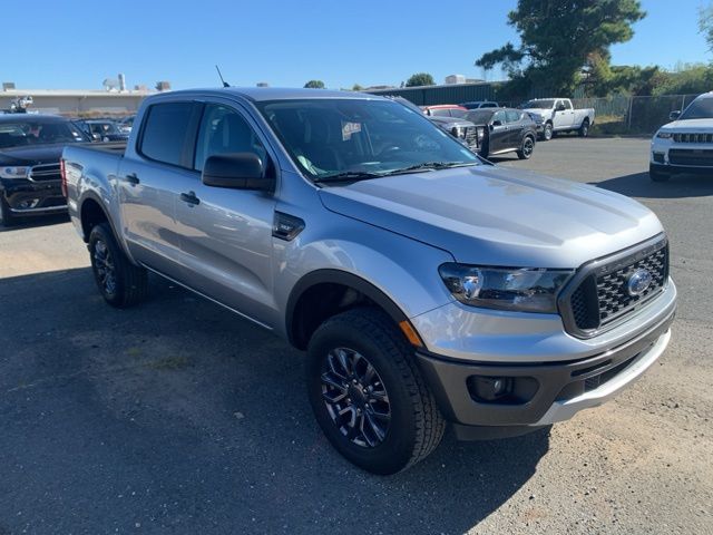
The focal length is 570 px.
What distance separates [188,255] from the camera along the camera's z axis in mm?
4109

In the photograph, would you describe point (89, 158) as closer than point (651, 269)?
No

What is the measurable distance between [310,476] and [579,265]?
5.58 ft

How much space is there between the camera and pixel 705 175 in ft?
38.7

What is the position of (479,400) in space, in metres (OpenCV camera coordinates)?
(0.54, 0.58, 2.49)

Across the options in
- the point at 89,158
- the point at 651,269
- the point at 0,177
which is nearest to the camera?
the point at 651,269

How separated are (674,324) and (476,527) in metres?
3.03

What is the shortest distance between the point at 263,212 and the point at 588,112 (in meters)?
30.6

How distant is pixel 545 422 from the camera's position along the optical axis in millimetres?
2506

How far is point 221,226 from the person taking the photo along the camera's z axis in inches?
143

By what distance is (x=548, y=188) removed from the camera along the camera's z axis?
3.39 metres

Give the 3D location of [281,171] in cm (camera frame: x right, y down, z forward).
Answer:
(-43, -55, 327)

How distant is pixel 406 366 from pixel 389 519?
0.72 meters

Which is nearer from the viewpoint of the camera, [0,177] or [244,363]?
[244,363]

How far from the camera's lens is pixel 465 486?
113 inches

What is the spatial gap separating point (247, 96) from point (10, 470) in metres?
2.60

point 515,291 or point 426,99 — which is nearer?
point 515,291

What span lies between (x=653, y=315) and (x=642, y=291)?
0.14 m

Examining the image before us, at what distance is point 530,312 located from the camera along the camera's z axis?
240cm

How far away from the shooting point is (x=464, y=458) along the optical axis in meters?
3.09

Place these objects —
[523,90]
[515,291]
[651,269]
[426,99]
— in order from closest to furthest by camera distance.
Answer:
[515,291]
[651,269]
[523,90]
[426,99]

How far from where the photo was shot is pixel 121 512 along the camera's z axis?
272 cm

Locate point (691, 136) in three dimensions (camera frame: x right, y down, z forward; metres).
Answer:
(6.20, -2.43, 10.57)
